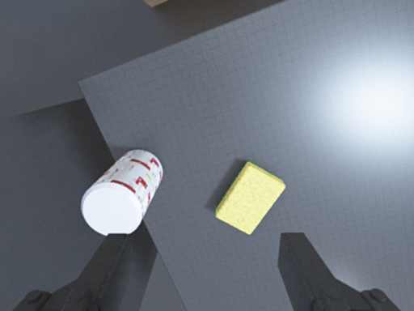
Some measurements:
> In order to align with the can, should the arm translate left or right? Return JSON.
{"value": "left"}
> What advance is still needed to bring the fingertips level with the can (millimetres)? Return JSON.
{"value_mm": 141}
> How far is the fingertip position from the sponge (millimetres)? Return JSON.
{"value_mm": 256}
